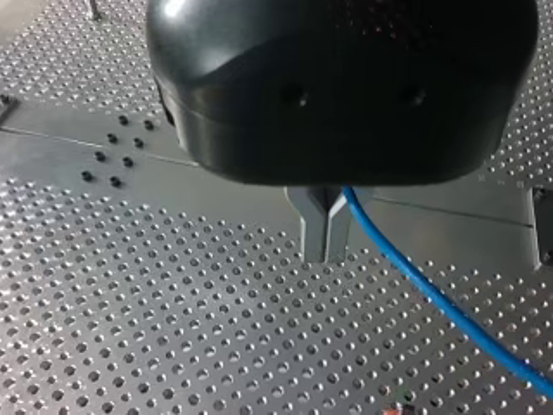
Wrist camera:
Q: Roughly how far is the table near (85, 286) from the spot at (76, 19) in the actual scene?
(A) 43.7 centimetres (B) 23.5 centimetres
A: A
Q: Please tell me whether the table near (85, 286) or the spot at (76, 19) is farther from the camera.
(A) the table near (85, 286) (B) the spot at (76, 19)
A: B
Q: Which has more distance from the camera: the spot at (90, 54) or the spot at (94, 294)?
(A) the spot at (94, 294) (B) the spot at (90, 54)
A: B
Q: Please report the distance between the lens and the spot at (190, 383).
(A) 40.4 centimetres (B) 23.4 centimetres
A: A
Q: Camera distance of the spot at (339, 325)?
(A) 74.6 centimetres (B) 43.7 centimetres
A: B
